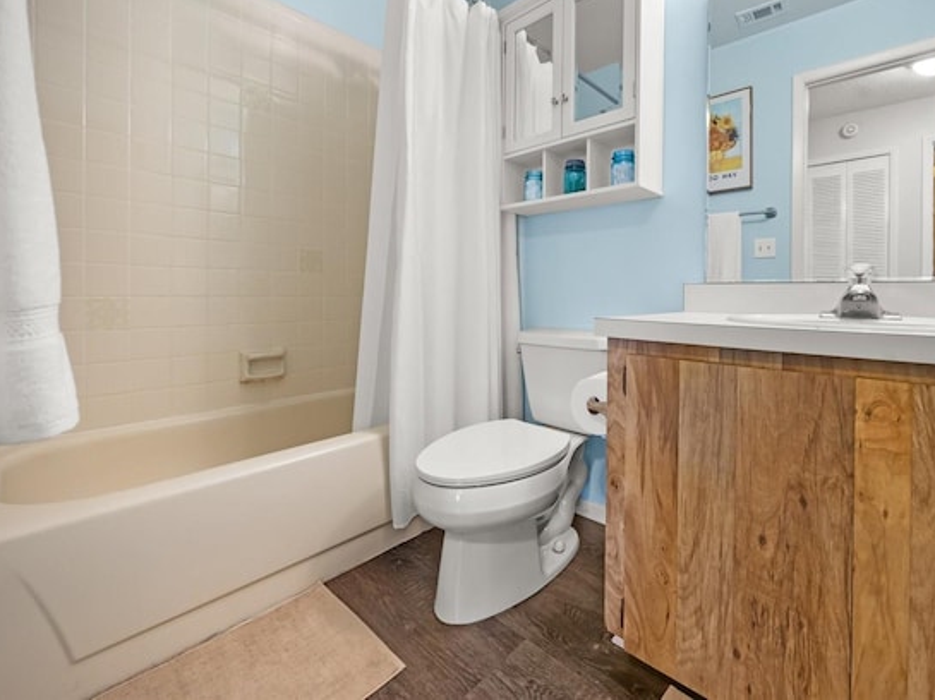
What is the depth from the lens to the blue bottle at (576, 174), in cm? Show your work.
Edges: (574, 158), (574, 193)
Actual span across the line of sight ≈ 12.5 cm
Span in pixels = 193 - 158 = 35 px
Focal length ≈ 450 px
Depth = focal length × actual span / span in pixels = 450 × 12.5 / 35 = 160.7 cm
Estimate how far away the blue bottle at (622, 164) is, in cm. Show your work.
Edges: (622, 147), (622, 184)
Actual span across the line of sight ≈ 12.0 cm
Span in pixels = 184 - 147 = 37 px
Depth = focal length × actual span / span in pixels = 450 × 12.0 / 37 = 145.9 cm
